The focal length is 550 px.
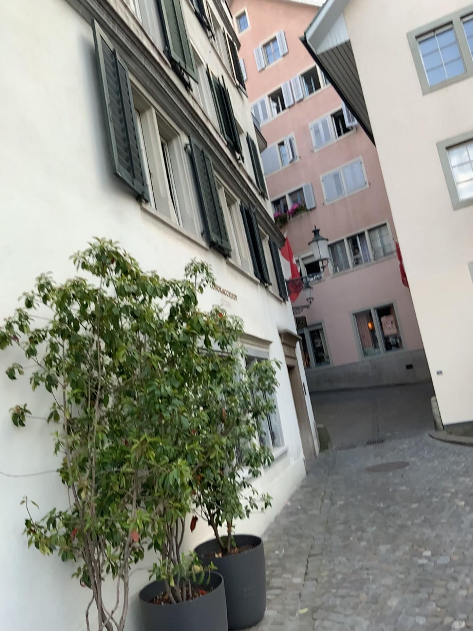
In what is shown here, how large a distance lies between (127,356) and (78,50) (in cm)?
305

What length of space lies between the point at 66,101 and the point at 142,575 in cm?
336

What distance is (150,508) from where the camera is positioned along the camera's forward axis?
259 centimetres

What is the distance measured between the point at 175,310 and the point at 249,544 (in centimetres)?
208

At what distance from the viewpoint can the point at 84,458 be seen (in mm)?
2796

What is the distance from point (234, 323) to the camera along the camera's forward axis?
3.34 m

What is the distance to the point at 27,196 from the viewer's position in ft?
11.3

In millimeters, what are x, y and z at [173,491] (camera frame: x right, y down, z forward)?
(-297, 824, 2553)

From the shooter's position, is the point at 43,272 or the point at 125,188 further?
the point at 125,188

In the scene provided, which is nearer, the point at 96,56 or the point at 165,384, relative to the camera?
the point at 165,384

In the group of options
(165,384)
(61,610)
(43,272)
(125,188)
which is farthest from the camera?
(125,188)

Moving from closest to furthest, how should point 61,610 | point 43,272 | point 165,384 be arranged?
point 165,384 < point 61,610 < point 43,272

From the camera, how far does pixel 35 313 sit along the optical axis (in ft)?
10.4

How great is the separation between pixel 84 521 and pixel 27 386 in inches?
33.1

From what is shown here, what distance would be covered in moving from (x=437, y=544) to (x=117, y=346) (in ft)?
12.0

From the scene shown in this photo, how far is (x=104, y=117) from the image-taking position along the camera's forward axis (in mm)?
4602

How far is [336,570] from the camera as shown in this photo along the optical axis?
458 centimetres

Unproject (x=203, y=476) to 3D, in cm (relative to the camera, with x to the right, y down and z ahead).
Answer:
(-19, 95, 323)

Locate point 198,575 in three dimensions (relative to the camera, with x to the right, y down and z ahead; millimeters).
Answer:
(-248, 1701, 3567)

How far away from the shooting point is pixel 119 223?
14.7 ft

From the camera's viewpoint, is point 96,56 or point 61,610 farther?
point 96,56

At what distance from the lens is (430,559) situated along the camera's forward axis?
177 inches

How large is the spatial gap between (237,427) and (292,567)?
6.42 ft
